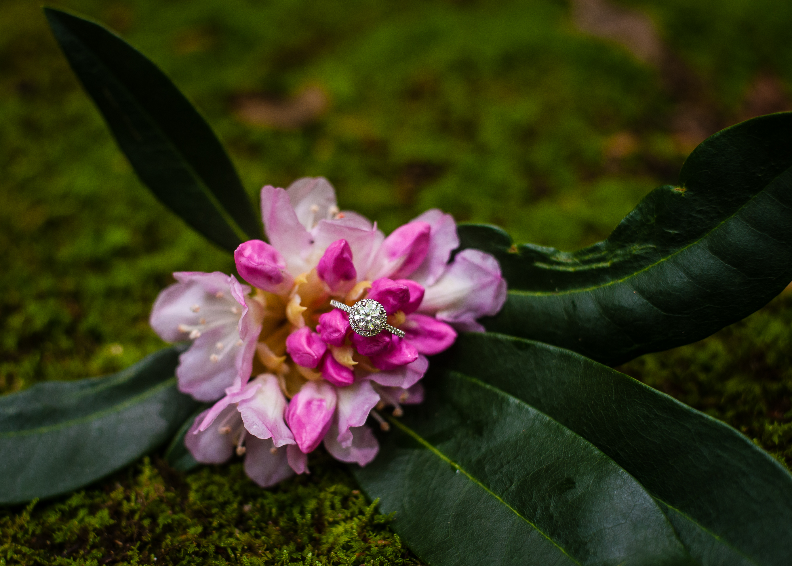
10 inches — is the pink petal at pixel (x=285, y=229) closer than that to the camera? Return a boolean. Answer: True
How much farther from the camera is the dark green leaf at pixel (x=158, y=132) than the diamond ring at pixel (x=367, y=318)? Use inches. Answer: 1.5 inches
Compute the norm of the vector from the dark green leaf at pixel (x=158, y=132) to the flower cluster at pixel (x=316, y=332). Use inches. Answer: 3.0 inches
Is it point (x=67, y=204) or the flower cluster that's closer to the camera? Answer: The flower cluster
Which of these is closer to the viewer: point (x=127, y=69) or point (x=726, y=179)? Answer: Point (x=726, y=179)
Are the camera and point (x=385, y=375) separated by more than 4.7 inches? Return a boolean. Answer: True
